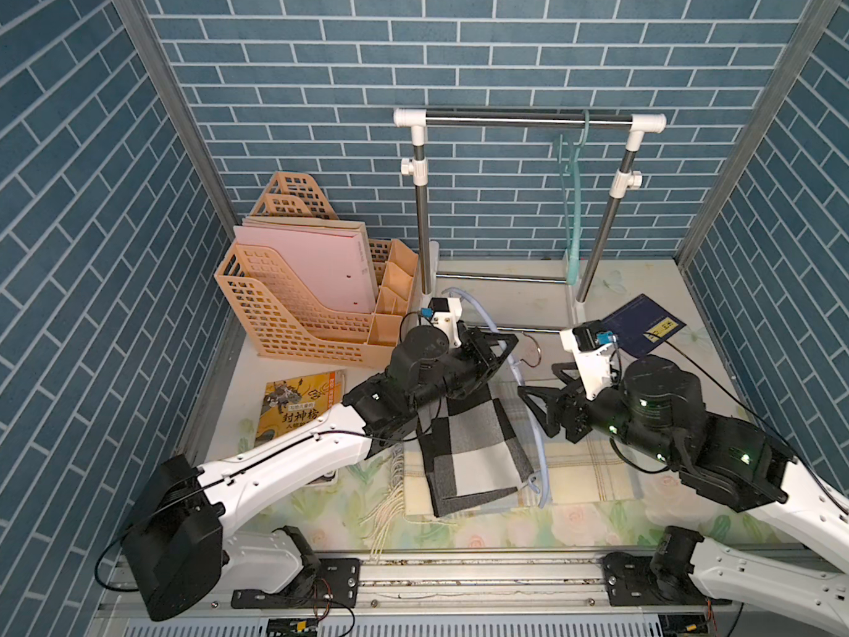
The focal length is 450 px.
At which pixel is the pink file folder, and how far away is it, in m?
(334, 270), 0.923 m
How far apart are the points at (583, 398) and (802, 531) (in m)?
0.24
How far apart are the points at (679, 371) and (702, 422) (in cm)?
7.1
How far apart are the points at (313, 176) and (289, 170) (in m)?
0.06
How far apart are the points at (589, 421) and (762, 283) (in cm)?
65.5
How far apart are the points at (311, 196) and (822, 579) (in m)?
1.09
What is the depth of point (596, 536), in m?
0.81
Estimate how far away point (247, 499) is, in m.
0.44
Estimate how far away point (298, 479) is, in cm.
48.7
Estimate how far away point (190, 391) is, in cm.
99.5
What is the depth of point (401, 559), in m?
0.79
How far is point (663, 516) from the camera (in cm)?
82.8
